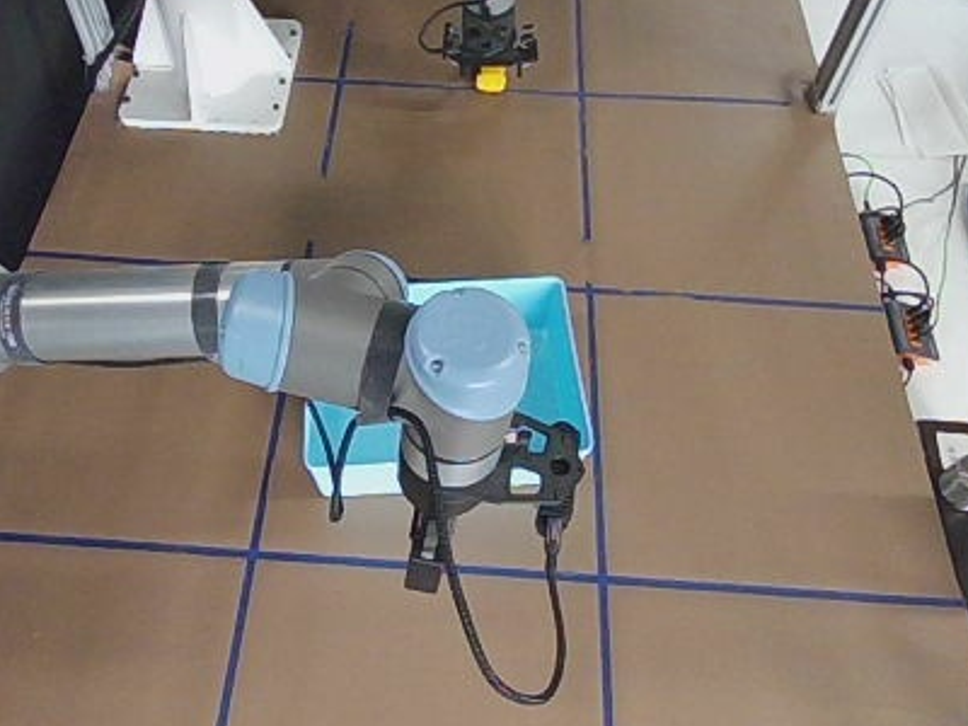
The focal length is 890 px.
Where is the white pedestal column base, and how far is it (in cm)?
(204, 54), 137.3 cm
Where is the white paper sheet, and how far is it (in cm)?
(930, 122), 156.4 cm
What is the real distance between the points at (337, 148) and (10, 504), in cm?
68.7
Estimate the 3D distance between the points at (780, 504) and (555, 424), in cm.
52.7
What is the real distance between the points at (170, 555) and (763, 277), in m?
0.866
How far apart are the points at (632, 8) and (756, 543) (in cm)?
98.3
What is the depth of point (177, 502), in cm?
105.9
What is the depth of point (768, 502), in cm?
105.9
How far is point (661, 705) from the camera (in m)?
0.932
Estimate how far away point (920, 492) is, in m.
1.069
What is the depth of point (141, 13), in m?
1.388
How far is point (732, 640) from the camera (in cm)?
97.0
